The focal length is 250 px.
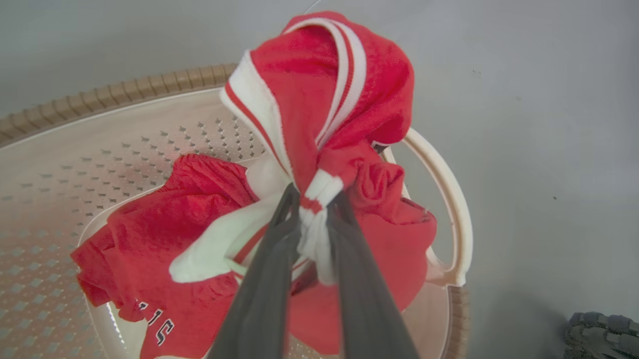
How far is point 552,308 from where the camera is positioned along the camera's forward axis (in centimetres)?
37.7

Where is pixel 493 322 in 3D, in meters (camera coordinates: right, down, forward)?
(0.247, 0.203, 0.349)

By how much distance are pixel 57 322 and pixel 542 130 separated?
0.662 metres

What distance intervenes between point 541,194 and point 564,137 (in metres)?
0.128

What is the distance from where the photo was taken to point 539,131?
0.416m

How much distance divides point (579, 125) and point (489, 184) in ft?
0.847

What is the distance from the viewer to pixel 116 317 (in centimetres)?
23.1

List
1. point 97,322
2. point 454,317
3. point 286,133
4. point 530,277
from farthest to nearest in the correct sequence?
point 530,277
point 97,322
point 454,317
point 286,133

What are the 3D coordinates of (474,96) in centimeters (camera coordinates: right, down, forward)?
(24.9, -13.4, 39.5)

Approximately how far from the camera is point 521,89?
42.1 cm

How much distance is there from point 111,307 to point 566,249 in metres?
0.626

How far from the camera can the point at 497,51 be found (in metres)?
0.423

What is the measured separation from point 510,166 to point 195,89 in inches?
17.70

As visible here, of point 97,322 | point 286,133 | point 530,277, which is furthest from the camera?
point 530,277

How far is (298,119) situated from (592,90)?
2.219 ft

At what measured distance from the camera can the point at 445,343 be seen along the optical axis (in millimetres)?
165

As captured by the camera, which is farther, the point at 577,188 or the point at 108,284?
the point at 577,188

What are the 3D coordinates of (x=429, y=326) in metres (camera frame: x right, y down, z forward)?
(0.079, 0.106, 0.180)

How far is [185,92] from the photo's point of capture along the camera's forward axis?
0.151 metres

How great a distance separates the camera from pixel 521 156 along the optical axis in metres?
0.399

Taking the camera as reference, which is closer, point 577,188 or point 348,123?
point 348,123

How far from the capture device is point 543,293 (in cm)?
37.6

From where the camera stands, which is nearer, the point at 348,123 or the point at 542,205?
the point at 348,123
